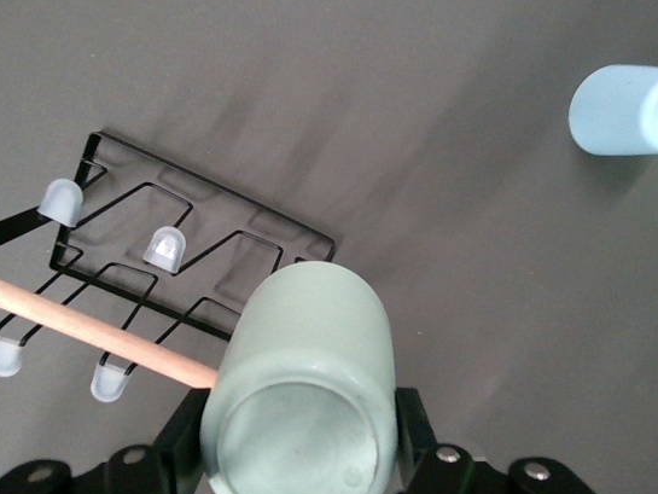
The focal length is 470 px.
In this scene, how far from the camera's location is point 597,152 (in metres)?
0.407

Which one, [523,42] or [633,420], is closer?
[523,42]

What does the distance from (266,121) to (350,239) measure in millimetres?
129

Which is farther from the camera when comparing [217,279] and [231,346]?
[217,279]

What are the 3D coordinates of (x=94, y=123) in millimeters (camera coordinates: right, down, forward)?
(-197, -103, 389)

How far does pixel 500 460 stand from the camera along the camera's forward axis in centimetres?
51.4

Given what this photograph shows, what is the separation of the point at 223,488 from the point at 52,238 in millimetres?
367

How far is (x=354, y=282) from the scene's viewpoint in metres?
0.206

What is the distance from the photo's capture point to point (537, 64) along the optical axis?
0.398 metres

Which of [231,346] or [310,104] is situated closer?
[231,346]

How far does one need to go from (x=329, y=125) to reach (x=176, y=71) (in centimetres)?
13.2

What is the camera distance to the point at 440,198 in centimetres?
42.6

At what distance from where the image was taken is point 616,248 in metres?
0.451

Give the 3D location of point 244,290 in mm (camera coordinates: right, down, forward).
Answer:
(-80, 41, 439)

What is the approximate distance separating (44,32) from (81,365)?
0.981 feet

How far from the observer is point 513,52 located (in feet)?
1.294

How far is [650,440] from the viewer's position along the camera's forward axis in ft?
1.705

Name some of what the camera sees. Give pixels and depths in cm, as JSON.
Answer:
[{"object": "light blue cup", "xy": [638, 110], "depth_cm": 33.8}, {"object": "pale green cup", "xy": [309, 377], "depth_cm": 12.3}]
